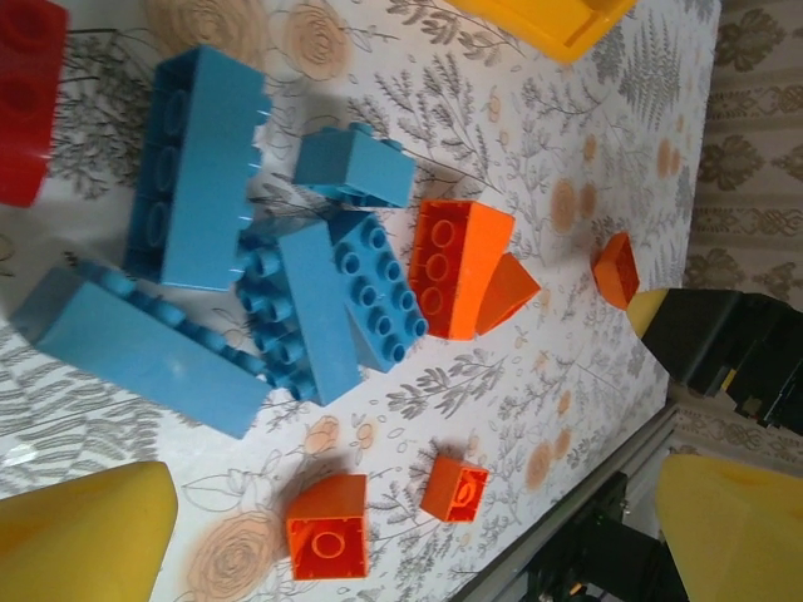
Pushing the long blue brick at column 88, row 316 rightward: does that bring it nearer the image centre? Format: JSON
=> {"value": "yes"}
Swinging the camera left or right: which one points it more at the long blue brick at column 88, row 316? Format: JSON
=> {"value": "left"}
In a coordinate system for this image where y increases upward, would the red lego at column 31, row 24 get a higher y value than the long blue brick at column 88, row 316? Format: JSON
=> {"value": "yes"}
